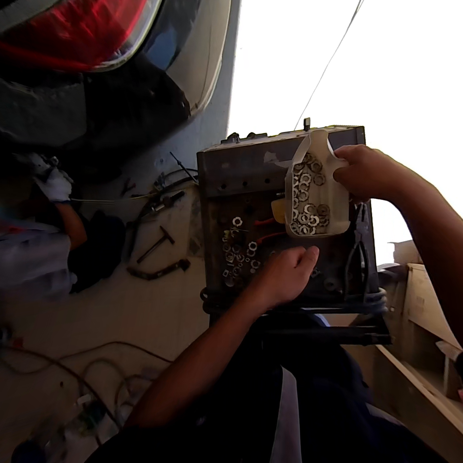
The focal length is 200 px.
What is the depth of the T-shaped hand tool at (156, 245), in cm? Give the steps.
Edge pixels: (163, 226), (137, 264)
Real size parallel to the image plane ≈ 32.5 cm
Size in pixels = √((163 - 137)² + (264 - 226)²) = 46 px
Depth = focal length · real size / size in pixels = 200 · 32.5 / 46 = 141.3 cm
